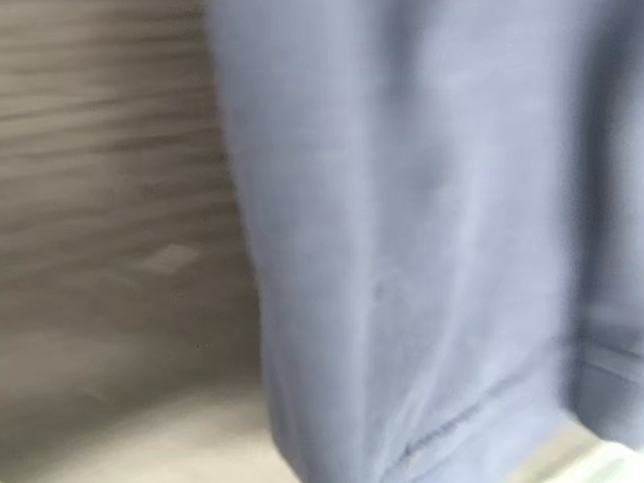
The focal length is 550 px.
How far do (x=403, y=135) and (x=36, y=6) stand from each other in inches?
2.46

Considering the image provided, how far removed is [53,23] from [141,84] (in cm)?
1.5

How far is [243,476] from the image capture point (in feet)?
0.438

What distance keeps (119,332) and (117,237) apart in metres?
0.018

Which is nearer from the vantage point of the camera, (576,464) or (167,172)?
(167,172)

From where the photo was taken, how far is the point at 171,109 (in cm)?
9.6

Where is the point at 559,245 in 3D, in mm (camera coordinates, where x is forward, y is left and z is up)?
(134, -59, -1)

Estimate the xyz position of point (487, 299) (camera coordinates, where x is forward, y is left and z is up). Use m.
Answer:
(0.128, -0.039, -0.013)

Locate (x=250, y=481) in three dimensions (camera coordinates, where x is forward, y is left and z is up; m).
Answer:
(0.135, 0.017, -0.055)

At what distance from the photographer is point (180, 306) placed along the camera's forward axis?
0.110 metres

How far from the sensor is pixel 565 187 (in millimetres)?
126

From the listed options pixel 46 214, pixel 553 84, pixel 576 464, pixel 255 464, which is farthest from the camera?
pixel 576 464

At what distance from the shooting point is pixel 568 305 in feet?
0.492

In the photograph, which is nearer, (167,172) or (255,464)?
(167,172)

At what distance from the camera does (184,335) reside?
113 millimetres

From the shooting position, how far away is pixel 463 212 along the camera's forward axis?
111 millimetres

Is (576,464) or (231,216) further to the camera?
(576,464)

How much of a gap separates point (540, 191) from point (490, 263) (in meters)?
0.019

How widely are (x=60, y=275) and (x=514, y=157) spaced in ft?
0.296

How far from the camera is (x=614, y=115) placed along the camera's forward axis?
0.122m

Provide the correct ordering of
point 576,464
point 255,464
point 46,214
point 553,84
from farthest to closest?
point 576,464 > point 255,464 > point 553,84 > point 46,214

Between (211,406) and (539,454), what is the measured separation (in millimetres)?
136

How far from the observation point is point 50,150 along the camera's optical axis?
89 mm
